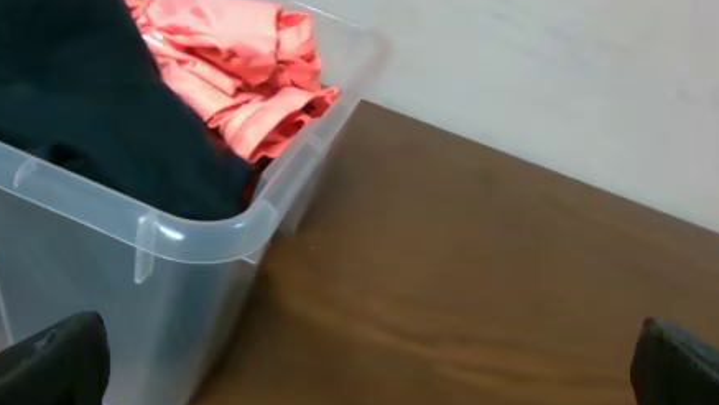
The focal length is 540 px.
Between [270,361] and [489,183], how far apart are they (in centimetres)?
33.0

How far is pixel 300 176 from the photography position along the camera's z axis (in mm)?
219

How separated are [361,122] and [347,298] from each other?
265 millimetres

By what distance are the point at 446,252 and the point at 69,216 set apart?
1.029ft

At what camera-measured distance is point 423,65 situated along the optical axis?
59.6 cm

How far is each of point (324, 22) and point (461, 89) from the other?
265mm

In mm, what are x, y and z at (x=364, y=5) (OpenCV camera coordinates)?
(6, -216, 572)

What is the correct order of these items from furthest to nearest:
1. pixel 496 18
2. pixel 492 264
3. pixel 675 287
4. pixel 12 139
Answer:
pixel 496 18, pixel 675 287, pixel 492 264, pixel 12 139

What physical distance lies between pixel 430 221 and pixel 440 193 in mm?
51

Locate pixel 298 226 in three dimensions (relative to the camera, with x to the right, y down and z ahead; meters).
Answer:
(-0.045, 0.017, 0.403)

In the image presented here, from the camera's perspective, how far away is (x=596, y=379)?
1.205ft

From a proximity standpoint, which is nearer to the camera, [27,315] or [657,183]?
[27,315]

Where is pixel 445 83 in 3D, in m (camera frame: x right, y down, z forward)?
(0.098, -0.137, 0.602)

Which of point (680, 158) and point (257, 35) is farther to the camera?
point (680, 158)

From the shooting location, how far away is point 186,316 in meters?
0.202

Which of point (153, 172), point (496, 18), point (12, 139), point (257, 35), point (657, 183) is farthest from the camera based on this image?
point (657, 183)

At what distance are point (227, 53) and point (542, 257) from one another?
317 mm

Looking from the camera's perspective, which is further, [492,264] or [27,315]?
[492,264]

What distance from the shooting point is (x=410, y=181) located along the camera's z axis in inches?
19.90

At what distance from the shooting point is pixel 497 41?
0.569 meters

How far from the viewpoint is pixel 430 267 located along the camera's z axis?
0.413 meters

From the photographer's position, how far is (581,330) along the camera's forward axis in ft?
1.332

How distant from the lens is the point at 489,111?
61.1 centimetres
